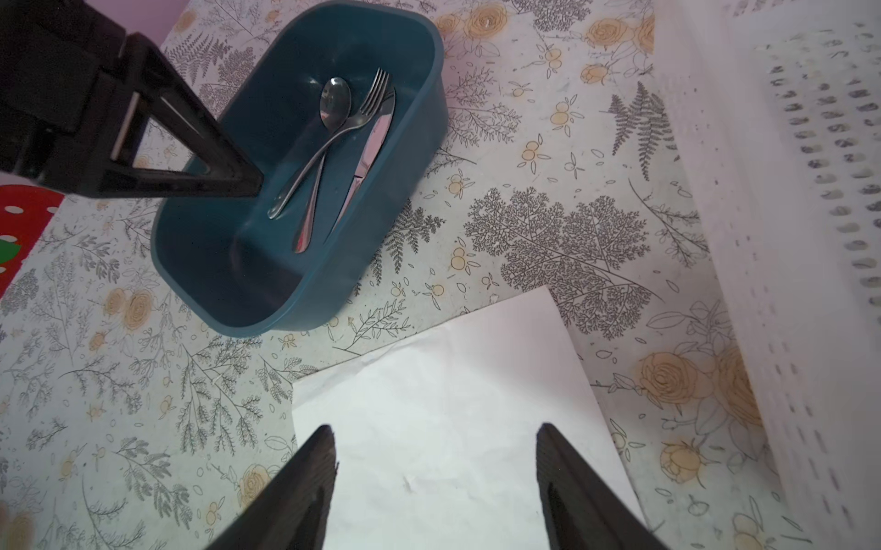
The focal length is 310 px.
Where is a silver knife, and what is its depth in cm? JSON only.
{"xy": [387, 109], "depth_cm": 28.7}
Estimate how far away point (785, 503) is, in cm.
14.8
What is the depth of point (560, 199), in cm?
22.2
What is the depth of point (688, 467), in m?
0.162
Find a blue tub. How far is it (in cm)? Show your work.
Location: (224, 258)
Opposite edges: (225, 110), (393, 222)
Size in the image = √((393 - 225)² + (222 - 110)²) = 202 px
Real size ≈ 16.6 cm
Depth = focal length · real size / size in the image = 310 · 16.6 / 202 = 25.5 cm
